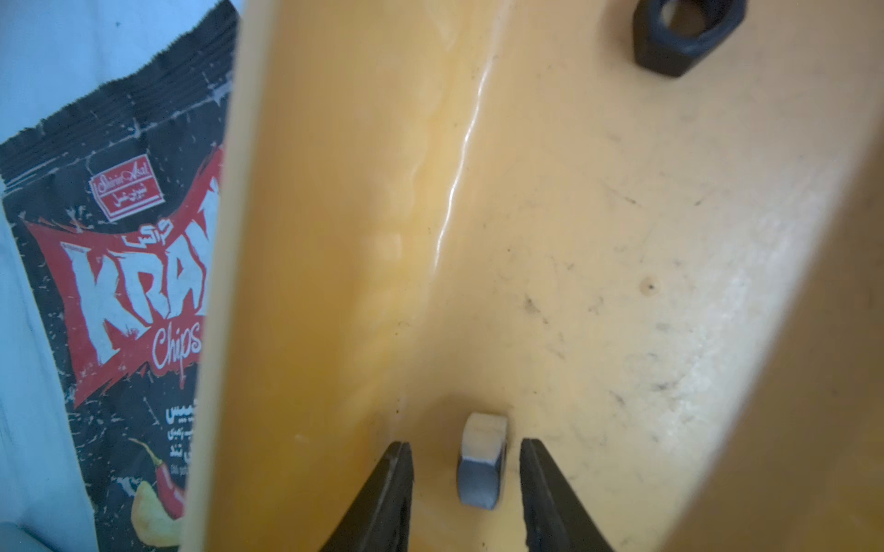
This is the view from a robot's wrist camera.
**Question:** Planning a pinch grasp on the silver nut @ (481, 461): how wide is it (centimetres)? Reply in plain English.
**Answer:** roughly 1.3 cm

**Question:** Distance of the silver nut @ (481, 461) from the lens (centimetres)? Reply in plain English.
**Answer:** Somewhere near 9.3 cm.

